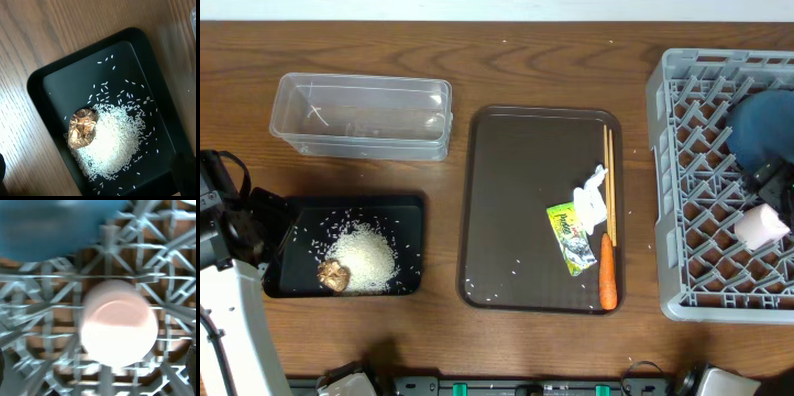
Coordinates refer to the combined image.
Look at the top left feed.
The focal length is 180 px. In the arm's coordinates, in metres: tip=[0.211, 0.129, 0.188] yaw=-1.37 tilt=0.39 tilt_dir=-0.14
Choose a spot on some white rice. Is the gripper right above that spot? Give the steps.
White rice: at (117, 136)
Spot straight below the gripper: (71, 107)
Gap right in the image ≈ 0.079 m
Gap up in the image ≈ -0.050 m
Image right, in the arm's axes = (cos(yaw), sin(yaw)) = (cos(-1.37), sin(-1.37)) = (0.199, -0.980)
Image up, in the arm's axes = (-sin(yaw), cos(yaw)) = (0.980, 0.199)
Move = gap right · image right + gap up · image up = 0.079 · (0.199, -0.980) + (-0.050) · (0.980, 0.199) = (-0.033, -0.087) m
New position = tip + move = (0.211, 0.129) + (-0.033, -0.087) = (0.178, 0.042) m
Length of the move = √((-0.033)² + (-0.087)²) = 0.093 m
Lined up (within 0.02 m)? 0.093 ≥ 0.02, so no
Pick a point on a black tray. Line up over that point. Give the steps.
Black tray: at (38, 87)
Spot straight below the gripper: (71, 107)
Gap right in the image ≈ -0.050 m
Gap up in the image ≈ 0.034 m
Image right, in the arm's axes = (cos(yaw), sin(yaw)) = (cos(-1.37), sin(-1.37)) = (0.199, -0.980)
Image up, in the arm's axes = (-sin(yaw), cos(yaw)) = (0.980, 0.199)
Move = gap right · image right + gap up · image up = -0.050 · (0.199, -0.980) + 0.034 · (0.980, 0.199) = (0.023, 0.056) m
New position = tip + move = (0.211, 0.129) + (0.023, 0.056) = (0.234, 0.185) m
Length of the move = √(0.023² + 0.056²) = 0.061 m
Lined up already (within 0.02 m)? 0.061 ≥ 0.02, so no
